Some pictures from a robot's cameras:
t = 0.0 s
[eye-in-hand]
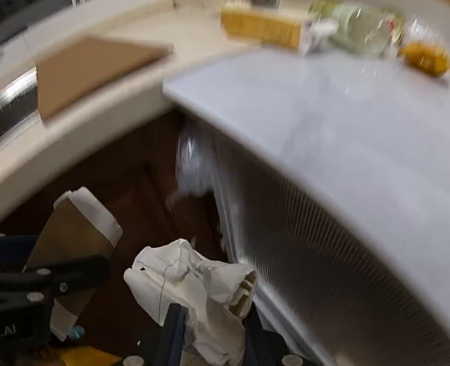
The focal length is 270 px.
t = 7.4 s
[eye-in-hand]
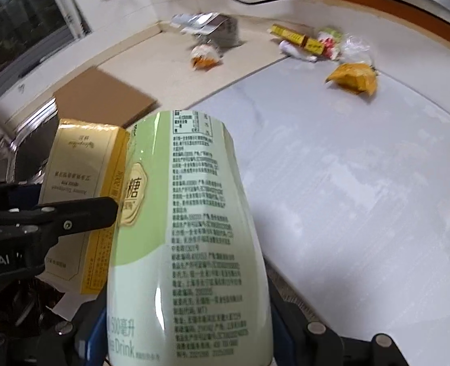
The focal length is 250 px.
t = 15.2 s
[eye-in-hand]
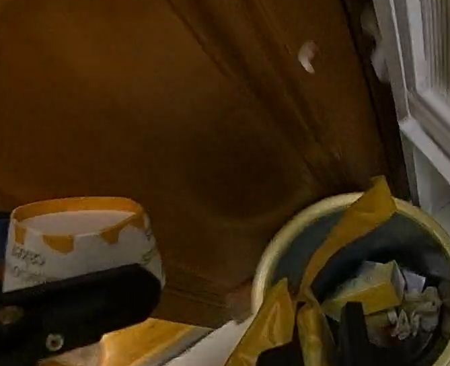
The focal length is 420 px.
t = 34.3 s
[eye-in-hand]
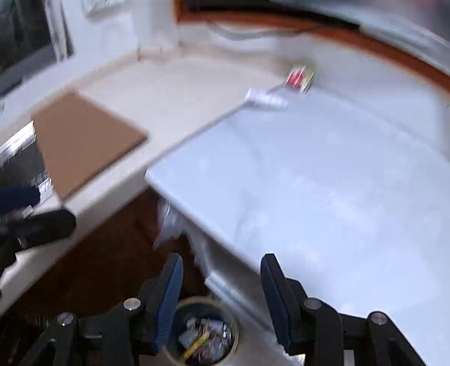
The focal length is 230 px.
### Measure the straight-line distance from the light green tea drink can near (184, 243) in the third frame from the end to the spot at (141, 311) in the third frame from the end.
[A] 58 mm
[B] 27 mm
B

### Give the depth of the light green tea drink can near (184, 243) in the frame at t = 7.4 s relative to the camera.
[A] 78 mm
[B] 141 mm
A

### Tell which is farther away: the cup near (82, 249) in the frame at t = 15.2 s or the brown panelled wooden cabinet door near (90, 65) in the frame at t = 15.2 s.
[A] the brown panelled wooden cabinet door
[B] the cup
A

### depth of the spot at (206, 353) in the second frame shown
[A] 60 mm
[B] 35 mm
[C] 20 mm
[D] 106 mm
A

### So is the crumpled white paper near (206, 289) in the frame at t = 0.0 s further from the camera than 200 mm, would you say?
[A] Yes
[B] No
B

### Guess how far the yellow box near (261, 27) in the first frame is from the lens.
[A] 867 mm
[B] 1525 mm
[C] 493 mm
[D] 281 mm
D

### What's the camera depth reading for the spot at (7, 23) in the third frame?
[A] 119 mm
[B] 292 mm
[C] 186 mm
C

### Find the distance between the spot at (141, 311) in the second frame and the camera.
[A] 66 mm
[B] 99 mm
A

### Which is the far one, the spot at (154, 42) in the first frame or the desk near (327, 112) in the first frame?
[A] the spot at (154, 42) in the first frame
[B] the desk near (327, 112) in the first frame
A

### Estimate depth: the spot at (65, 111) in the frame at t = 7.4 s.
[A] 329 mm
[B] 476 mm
B

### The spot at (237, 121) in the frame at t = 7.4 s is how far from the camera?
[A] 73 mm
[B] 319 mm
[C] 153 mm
B

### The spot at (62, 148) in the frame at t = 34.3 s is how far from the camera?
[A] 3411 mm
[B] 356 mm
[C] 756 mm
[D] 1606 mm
B

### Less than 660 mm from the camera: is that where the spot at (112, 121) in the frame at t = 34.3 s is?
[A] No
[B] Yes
B

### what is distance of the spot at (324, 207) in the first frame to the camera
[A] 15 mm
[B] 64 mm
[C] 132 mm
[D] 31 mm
C

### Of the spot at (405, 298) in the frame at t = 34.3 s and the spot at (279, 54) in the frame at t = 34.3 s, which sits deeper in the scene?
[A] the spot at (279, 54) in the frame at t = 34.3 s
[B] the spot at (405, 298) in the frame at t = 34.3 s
A

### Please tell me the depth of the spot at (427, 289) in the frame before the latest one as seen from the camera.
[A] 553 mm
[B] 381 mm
A

